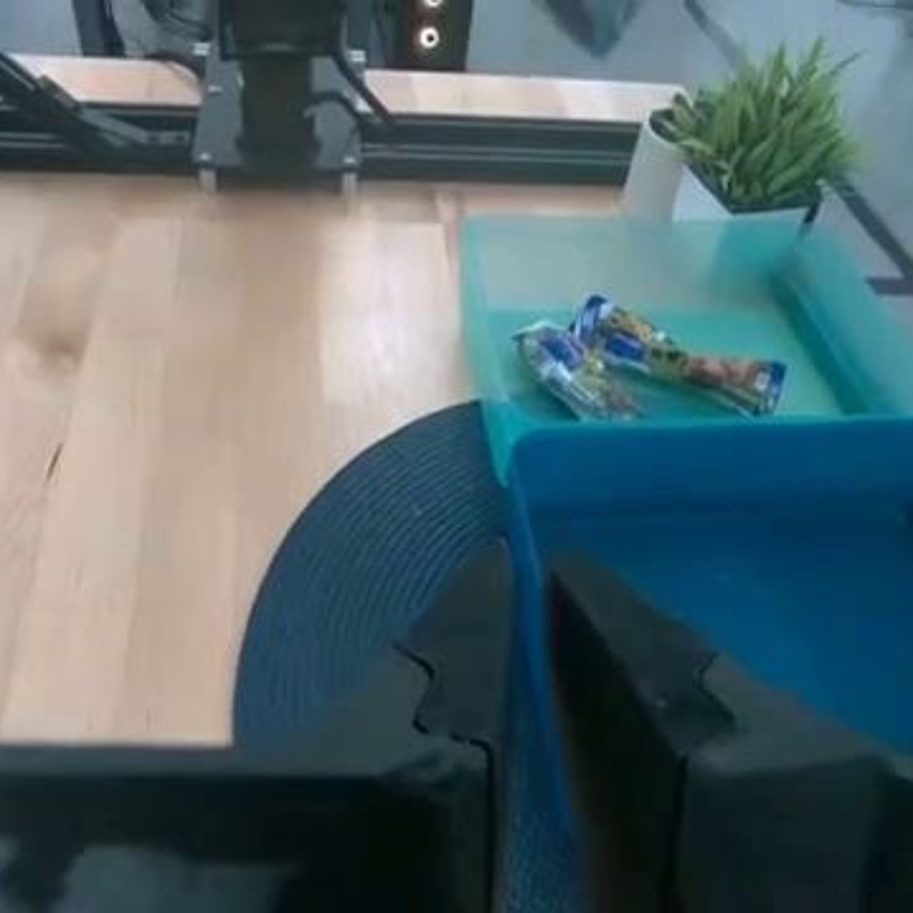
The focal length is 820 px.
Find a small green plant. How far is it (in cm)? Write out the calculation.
Location: (762, 138)
Opposite edges: (740, 69), (807, 203)
Size in pixels = √((807 - 740)² + (203 - 69)²) = 150 px
Actual size ≈ 10.1 cm
Distance = focal length × actual size / size in pixels = 820 × 10.1 / 150 = 55.2 cm
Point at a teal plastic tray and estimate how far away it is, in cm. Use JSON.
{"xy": [749, 287], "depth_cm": 60.9}
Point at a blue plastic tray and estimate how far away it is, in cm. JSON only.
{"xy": [840, 543], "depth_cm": 46.8}
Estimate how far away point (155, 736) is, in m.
0.356
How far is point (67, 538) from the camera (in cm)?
41.7
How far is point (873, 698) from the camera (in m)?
0.407
